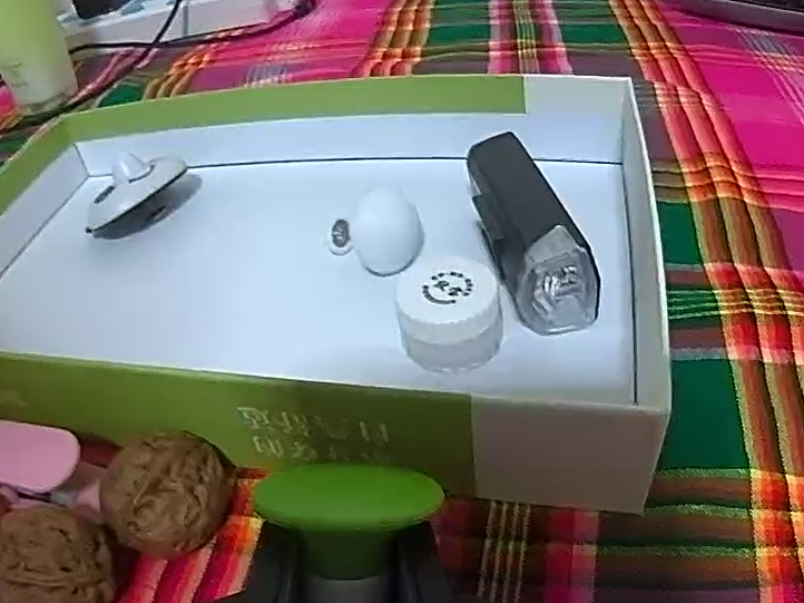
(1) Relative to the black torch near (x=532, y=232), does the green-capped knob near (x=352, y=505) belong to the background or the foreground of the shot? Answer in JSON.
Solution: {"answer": "the foreground"}
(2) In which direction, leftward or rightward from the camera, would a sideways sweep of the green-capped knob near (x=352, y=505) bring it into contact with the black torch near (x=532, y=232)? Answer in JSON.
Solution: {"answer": "rightward"}
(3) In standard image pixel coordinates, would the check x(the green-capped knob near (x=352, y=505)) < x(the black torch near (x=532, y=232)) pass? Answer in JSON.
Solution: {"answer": "yes"}
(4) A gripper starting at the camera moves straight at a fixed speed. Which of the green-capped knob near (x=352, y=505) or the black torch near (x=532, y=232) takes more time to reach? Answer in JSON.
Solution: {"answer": "the black torch"}
